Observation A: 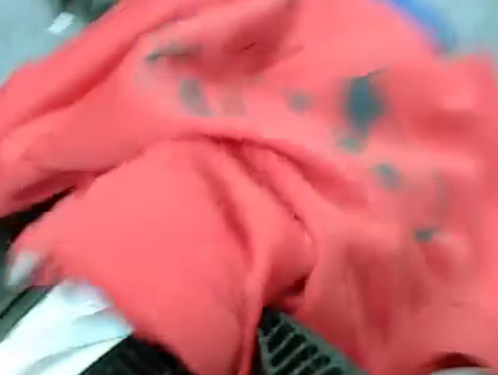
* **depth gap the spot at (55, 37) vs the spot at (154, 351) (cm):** 24.6
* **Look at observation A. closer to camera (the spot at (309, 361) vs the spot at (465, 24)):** spot at (309, 361)
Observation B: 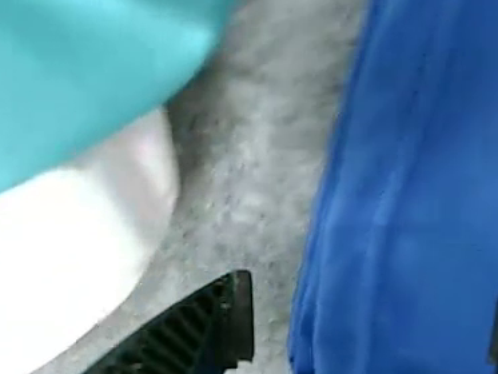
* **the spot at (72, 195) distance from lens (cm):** 12.5
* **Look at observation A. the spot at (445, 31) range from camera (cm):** 33.9
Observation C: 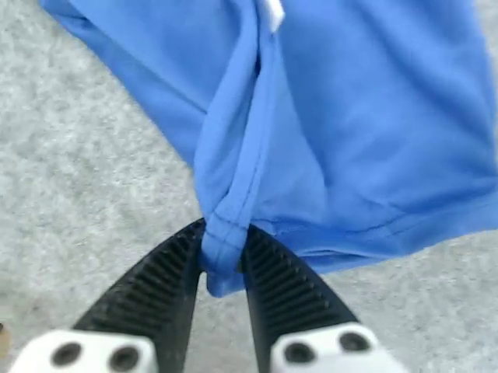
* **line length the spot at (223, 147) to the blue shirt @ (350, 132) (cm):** 5.7
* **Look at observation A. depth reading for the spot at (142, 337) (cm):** 11.4
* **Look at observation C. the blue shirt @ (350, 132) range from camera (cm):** 15.1
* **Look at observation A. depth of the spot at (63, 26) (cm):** 36.0
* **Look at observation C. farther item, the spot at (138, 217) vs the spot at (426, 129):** spot at (138, 217)
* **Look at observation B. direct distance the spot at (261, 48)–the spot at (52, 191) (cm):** 5.4
